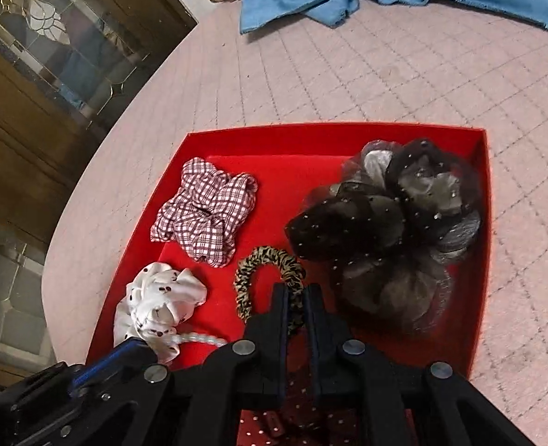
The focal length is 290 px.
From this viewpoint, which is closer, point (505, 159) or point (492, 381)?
point (492, 381)

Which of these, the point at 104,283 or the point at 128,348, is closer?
the point at 128,348

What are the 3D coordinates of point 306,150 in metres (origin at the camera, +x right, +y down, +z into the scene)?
(0.023, -0.053, 0.200)

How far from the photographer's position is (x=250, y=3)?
36.3cm

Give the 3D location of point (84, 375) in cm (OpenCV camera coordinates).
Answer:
(-10.3, 8.1, 11.1)

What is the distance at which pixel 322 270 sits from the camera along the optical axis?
0.156 meters

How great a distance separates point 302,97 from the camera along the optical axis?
24.9 centimetres

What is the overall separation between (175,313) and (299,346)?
0.264 feet

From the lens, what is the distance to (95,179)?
431 millimetres

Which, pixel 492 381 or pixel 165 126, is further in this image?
pixel 165 126

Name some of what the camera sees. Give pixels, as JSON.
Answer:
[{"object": "leopard band", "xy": [270, 258]}]

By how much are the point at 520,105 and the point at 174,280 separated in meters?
0.286

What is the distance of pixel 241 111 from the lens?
11.15 inches

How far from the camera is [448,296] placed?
104mm

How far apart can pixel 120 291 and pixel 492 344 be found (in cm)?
25.2

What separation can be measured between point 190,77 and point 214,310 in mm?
393

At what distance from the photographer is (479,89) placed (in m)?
0.164

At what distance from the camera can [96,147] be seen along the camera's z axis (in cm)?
78.8
